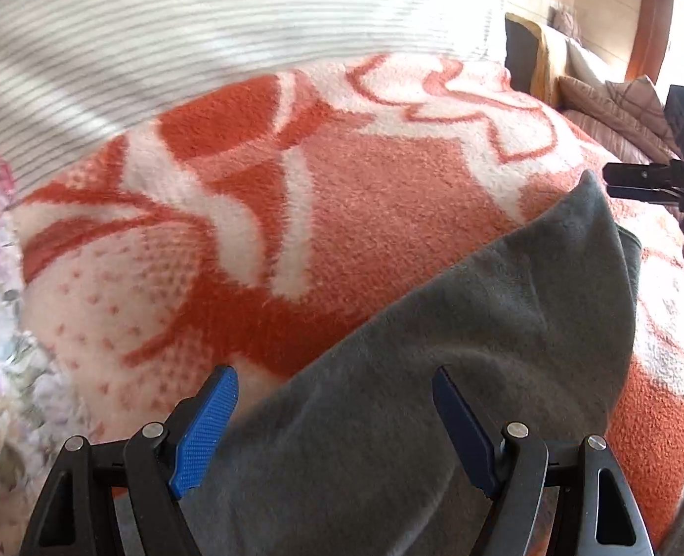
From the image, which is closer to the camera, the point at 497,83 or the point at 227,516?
the point at 227,516

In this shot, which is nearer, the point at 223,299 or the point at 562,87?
the point at 223,299

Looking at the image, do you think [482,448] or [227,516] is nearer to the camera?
[482,448]

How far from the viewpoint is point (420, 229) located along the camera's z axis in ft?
0.669

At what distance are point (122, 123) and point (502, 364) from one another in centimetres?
32.1

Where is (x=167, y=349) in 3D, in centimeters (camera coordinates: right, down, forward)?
(-10.5, 4.3, 16.0)

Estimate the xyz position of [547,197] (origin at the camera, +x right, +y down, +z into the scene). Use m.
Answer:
(0.197, -0.078, 0.238)

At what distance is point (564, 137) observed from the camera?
0.337 metres

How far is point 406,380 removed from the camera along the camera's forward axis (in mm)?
145

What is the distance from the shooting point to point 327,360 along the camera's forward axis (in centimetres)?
14.5

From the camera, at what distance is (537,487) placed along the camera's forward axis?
4.7 centimetres

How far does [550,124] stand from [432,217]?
1.199 ft

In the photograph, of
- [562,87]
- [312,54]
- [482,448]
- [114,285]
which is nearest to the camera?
[482,448]

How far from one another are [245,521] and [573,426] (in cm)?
18.1

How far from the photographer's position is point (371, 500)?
11.4 cm

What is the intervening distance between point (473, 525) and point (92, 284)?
291mm

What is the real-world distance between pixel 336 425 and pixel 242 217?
0.151 m

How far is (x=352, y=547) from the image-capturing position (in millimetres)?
99

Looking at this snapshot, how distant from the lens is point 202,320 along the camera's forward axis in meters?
0.167

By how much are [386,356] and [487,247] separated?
97 mm

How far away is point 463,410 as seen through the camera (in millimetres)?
82

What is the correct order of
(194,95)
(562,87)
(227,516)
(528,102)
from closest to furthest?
(227,516) < (194,95) < (528,102) < (562,87)

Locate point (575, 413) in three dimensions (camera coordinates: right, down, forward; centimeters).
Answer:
(13.5, 7.6, 12.4)
